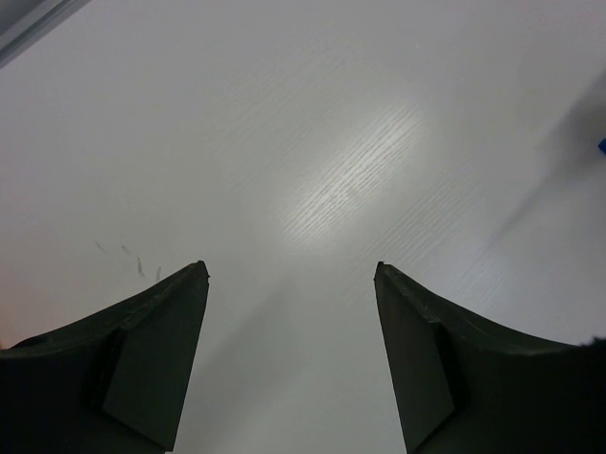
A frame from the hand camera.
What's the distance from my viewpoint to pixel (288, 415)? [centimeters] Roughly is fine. It's about 33 cm away.
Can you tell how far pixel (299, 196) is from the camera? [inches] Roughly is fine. Around 14 in.
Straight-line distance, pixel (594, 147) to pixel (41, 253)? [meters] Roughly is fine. They're about 0.55 m apart.
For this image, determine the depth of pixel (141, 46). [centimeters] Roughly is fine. About 35 cm.
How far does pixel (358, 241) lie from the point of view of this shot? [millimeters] Around 353 mm.
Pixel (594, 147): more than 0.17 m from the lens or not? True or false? True.
